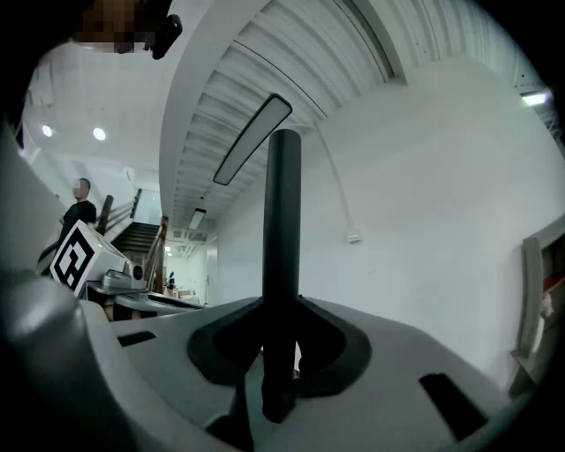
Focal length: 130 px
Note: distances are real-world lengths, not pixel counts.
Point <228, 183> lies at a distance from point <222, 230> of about 5.1 ft.
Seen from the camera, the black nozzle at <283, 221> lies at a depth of 0.3 ft.
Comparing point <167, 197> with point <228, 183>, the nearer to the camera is point <228, 183>.
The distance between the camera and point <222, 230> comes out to 9.2 ft.
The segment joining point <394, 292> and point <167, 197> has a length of 10.6 ft.
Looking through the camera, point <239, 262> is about 6.7 ft away.
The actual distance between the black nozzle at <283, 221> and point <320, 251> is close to 3.4 ft.
